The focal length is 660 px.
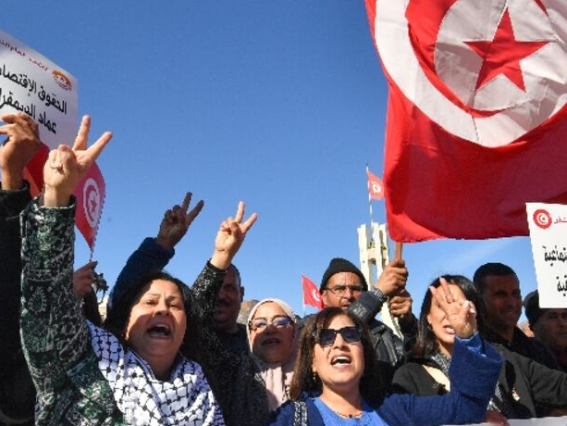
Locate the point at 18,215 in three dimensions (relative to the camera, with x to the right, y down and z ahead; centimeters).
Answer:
(-88, 1, 222)

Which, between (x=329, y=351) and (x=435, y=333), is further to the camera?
(x=435, y=333)

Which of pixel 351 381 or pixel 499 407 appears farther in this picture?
pixel 499 407

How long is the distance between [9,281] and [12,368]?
34cm

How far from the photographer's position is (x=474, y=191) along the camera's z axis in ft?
13.4

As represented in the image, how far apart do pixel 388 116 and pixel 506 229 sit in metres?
1.02

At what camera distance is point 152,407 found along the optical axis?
2096mm

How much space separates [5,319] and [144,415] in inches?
25.6

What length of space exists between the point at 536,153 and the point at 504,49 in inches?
27.5

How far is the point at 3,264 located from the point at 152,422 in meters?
0.75

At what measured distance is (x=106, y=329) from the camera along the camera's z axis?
2664 mm

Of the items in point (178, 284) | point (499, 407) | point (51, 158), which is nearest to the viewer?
point (51, 158)

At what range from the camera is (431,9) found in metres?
4.13

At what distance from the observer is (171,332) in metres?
2.39

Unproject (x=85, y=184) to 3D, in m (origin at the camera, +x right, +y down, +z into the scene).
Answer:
(-1.31, -0.19, 4.40)

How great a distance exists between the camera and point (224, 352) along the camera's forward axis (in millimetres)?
2890

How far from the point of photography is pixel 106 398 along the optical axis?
2.07 m

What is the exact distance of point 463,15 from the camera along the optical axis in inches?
165

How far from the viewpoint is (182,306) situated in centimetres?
249

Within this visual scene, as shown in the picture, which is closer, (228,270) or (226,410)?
(226,410)

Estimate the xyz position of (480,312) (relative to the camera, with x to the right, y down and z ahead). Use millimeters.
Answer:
(967, 485, 3259)

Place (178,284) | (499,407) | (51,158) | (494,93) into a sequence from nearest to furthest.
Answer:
1. (51,158)
2. (178,284)
3. (499,407)
4. (494,93)

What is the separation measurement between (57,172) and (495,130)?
9.54ft
